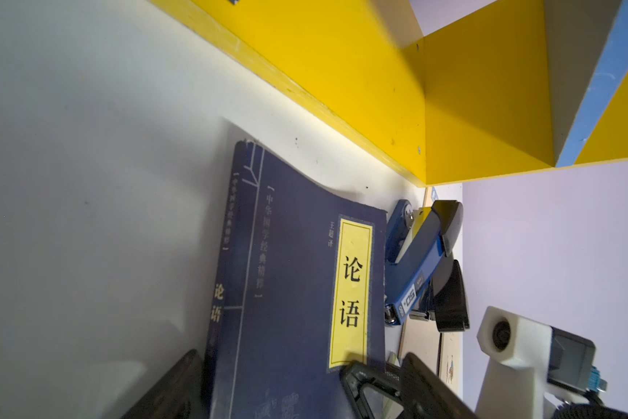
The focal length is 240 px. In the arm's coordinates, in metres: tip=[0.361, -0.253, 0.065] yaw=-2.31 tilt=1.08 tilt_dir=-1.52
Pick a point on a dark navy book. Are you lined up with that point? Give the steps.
Dark navy book: at (296, 307)
Where the gripper would land, going straight down: (263, 351)
Error right in the picture ~ 0.021 m
Error up in the picture ~ 0.016 m
Picture right, in the arm's axes = (cos(yaw), sin(yaw)) = (cos(-2.31), sin(-2.31)) = (-0.674, -0.739)
Picture up, in the arm's axes = (-sin(yaw), cos(yaw)) = (0.739, -0.674)
Move = error right * picture right + error up * picture up = 0.021 * (-0.674, -0.739) + 0.016 * (0.739, -0.674) = (-0.002, -0.026) m
New position = tip + move = (0.361, -0.253) + (-0.002, -0.026) = (0.359, -0.279) m
Length of the move = sqrt((-0.002)**2 + (-0.026)**2) = 0.026 m
Lined up (within 0.02 m)? 0.026 >= 0.02, so no
